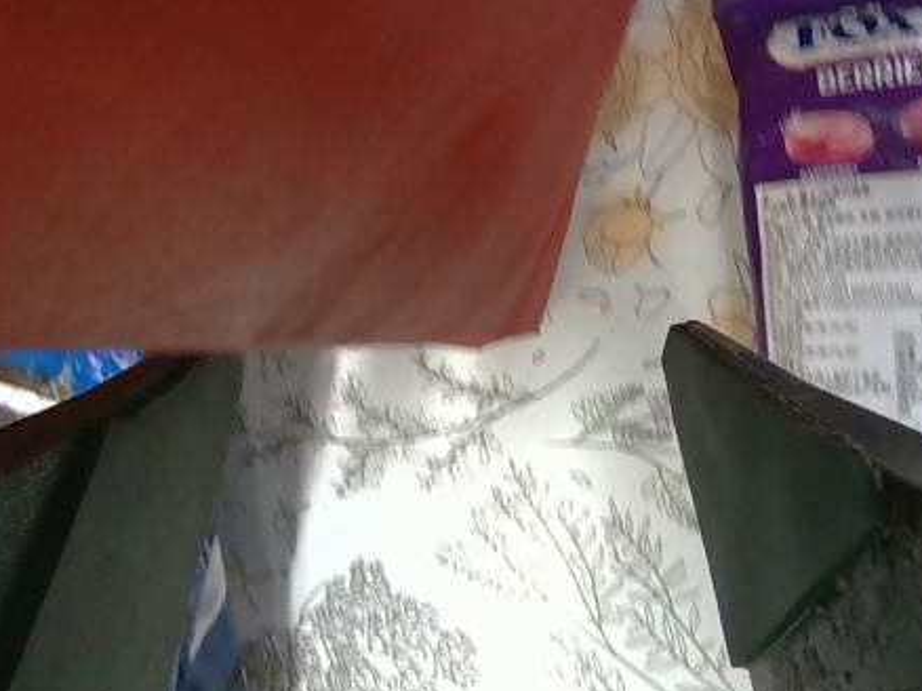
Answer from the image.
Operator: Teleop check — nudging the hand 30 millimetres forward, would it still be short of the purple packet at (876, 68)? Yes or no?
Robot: Yes.
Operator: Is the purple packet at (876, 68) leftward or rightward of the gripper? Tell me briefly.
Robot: Right, that's it.
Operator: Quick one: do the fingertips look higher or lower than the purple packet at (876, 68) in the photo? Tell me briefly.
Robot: In the photo, the fingertips appear lower than the purple packet at (876, 68).
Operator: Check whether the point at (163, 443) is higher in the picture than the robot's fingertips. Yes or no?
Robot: No.
